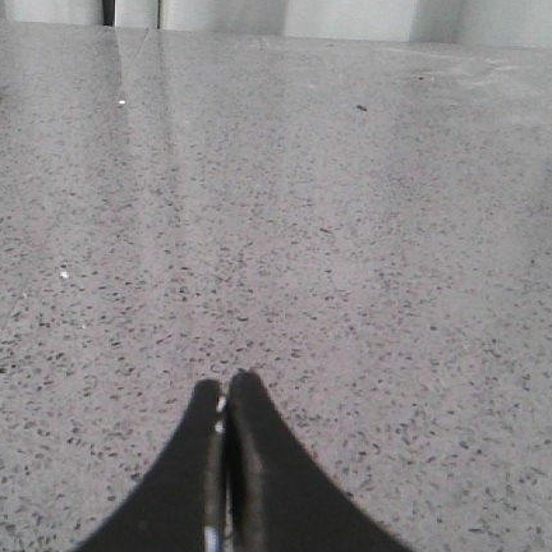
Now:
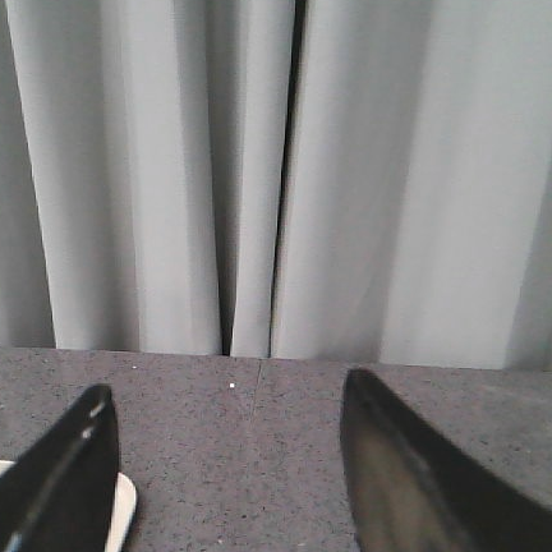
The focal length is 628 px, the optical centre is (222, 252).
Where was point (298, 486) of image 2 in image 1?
[184, 92]
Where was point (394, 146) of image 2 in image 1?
out of view
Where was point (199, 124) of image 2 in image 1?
out of view
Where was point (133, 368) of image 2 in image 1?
out of view
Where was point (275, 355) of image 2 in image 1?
[164, 27]
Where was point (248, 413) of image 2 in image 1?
[131, 55]
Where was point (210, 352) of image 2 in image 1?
[89, 22]
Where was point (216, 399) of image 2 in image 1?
[94, 47]
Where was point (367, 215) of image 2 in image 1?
out of view
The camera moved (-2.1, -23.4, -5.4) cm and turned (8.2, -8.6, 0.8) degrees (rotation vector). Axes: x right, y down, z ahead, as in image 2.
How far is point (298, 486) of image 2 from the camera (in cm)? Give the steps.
Match in image 1: (184, 92)
Lens distortion: small
Corrected for the turn = (184, 92) rotated by (-8.2, 8.6, -0.8) degrees = (277, 185)
Shift in y = 185 - 486 = -301 px
Pixels from centre = 185 - 252 = -67 px
Depth = (focal length · move down - pixels from centre · move ahead) / shift = (628 · (-23.4) - (-67) · (-5.4)) / (-301) = (-14695.2 - 361.8) / (-301) = -15057 / (-301) = 50.0 cm
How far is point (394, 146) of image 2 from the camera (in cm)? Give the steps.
Match in image 1: out of view, so can't triangulate
Estimated depth ≈ 59.5 cm
